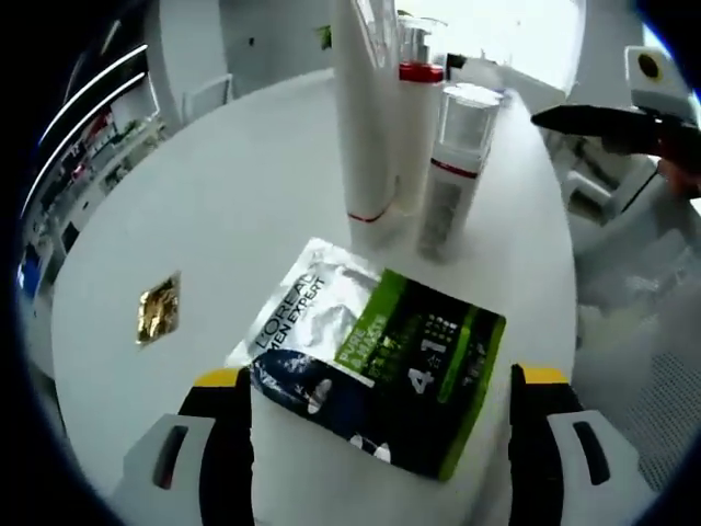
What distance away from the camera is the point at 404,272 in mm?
173

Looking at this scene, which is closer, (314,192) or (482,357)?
(482,357)

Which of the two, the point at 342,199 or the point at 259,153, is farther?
the point at 259,153

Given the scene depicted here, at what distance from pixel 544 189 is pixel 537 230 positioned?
116 millimetres

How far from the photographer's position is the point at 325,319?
14.6 cm

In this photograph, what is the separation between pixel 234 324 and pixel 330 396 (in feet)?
0.291

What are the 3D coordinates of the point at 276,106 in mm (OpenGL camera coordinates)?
(-265, 444, -476)

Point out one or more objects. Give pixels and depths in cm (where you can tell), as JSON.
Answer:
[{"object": "clear-capped bottle", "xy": [452, 163]}, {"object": "gold foil packet", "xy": [159, 307]}, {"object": "red-collared pump bottle", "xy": [415, 121], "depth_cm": 12.8}, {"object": "white tube", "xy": [367, 121], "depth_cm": 9.8}, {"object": "white table", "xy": [220, 207], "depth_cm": 22.3}]

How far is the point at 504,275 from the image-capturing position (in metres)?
0.171

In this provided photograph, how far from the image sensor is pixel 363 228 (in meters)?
0.164

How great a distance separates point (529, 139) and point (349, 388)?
57.6 centimetres

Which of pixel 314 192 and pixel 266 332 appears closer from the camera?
pixel 266 332

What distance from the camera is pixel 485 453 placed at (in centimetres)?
9.7

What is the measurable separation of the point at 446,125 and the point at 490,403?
0.533 feet

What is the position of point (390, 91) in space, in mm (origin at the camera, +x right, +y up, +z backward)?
(9, 95, -97)

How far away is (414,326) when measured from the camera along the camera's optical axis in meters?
0.142

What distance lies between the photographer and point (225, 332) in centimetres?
14.2

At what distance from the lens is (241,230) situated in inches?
7.86
